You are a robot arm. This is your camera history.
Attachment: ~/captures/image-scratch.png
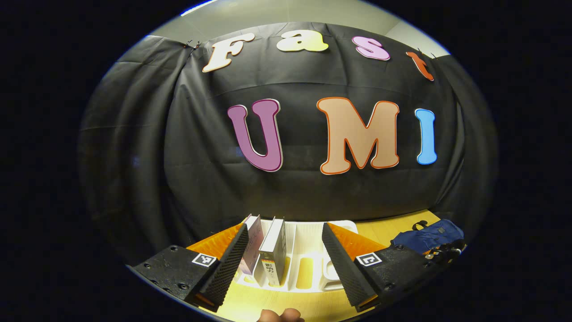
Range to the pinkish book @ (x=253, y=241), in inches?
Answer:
It's about 12.5 in away.
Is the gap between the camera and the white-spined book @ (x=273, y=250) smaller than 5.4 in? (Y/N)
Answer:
N
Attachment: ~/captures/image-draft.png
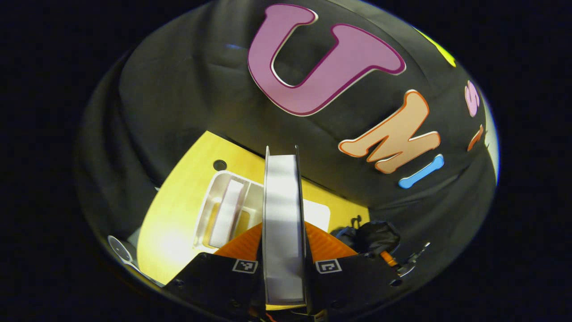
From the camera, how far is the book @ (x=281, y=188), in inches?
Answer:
I'd say 5.1 in.
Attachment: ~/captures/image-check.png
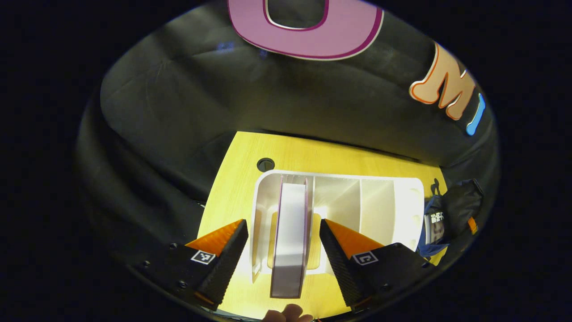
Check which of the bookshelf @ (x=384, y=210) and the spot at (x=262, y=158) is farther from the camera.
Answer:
The spot at (x=262, y=158), it's more distant.
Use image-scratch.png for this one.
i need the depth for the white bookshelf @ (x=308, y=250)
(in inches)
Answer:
15.9 in, roughly.
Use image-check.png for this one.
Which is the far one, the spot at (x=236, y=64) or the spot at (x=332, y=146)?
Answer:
The spot at (x=332, y=146) is further away.
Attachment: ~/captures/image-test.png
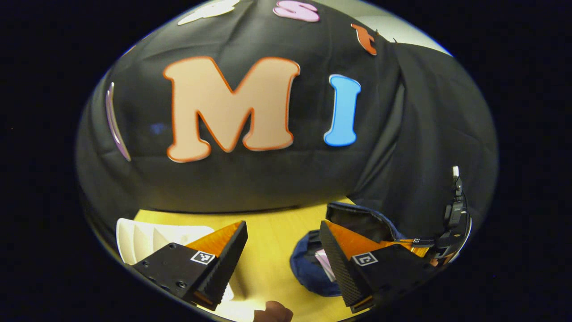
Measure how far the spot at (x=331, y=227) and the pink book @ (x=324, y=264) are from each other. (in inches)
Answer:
My estimate is 14.2 in.
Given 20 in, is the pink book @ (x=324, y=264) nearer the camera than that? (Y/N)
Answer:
Y
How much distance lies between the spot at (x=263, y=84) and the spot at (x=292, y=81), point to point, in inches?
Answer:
Best guess: 3.2 in.
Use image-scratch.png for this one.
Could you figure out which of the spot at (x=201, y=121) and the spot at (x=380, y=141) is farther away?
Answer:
The spot at (x=201, y=121) is farther.
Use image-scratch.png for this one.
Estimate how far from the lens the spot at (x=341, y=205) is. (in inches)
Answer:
I'd say 22.7 in.
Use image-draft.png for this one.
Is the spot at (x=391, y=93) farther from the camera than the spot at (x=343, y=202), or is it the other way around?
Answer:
Probably the spot at (x=343, y=202).
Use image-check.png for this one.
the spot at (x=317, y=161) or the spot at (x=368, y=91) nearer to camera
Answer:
Pretty sure it's the spot at (x=368, y=91).
